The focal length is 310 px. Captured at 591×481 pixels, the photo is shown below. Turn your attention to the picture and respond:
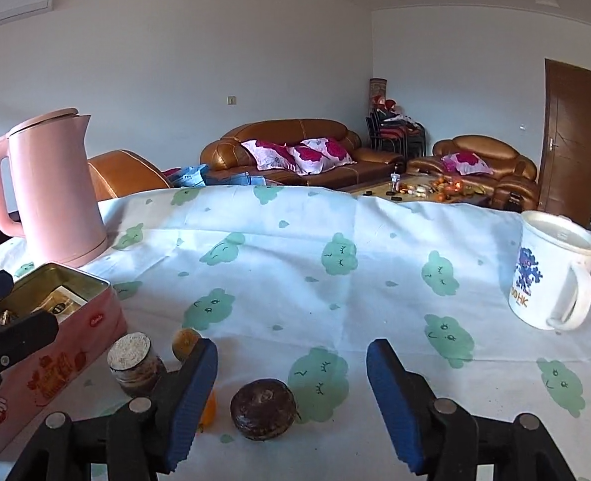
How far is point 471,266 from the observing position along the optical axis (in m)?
0.320

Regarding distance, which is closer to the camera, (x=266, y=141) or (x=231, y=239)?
(x=231, y=239)

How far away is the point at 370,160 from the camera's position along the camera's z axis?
3.302 m

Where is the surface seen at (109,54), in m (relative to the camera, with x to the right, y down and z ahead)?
(-1.499, -1.565, 1.834)

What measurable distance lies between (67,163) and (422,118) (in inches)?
175.07

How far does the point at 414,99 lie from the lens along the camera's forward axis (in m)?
3.866

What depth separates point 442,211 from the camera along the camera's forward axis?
1.201ft

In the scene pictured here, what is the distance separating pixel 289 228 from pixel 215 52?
2877mm

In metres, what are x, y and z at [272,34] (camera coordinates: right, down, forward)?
(-0.248, -2.302, 2.857)

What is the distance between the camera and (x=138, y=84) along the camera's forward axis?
2109 millimetres

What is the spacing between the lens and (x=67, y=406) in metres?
0.157

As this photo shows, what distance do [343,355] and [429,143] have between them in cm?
438.5

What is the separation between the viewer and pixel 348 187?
8.869 feet

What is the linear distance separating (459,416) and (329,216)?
33.9cm

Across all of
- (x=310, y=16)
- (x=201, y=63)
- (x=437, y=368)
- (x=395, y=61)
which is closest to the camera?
(x=437, y=368)

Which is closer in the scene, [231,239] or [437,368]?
[437,368]

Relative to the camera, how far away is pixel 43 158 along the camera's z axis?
0.992 feet

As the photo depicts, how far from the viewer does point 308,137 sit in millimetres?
3158

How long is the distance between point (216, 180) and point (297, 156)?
124.4 centimetres

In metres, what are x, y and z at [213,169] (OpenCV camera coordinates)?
(-0.694, -0.607, 2.496)

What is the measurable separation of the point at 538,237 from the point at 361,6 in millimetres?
5045

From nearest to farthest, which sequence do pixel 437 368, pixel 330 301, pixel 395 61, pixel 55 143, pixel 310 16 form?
pixel 437 368 < pixel 330 301 < pixel 55 143 < pixel 310 16 < pixel 395 61
